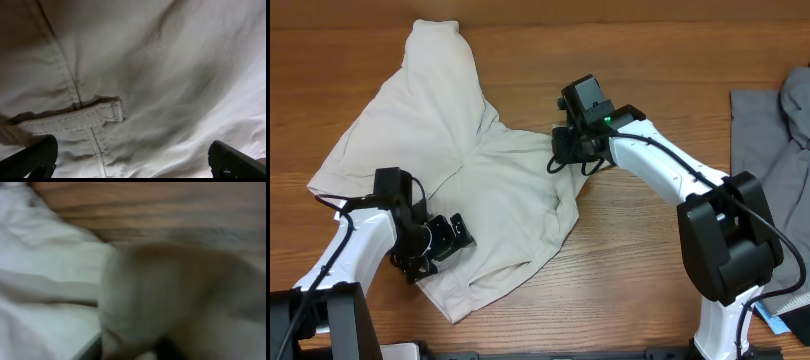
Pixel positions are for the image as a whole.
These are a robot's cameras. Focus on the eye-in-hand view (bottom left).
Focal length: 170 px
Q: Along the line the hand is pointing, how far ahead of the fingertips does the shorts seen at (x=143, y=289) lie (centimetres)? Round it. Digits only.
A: 3
